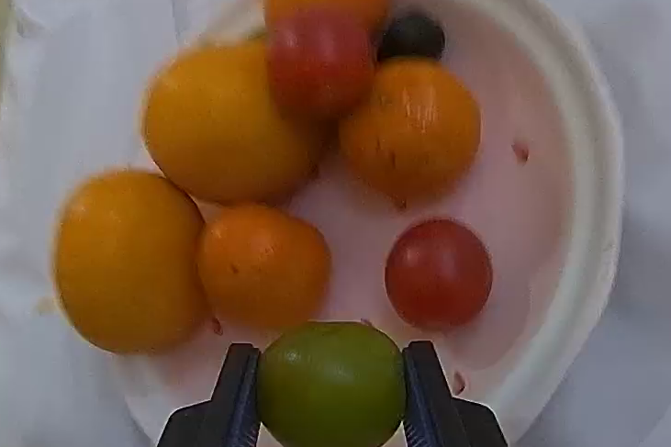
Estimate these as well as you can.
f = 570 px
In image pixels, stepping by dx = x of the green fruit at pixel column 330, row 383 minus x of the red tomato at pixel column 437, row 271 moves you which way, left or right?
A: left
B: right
A: left
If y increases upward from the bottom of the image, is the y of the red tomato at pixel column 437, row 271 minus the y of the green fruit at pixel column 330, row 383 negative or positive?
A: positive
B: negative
A: positive
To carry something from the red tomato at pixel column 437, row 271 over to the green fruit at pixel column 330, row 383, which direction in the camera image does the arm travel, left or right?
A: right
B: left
B: left
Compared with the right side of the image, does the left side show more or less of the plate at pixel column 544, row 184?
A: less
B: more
A: less
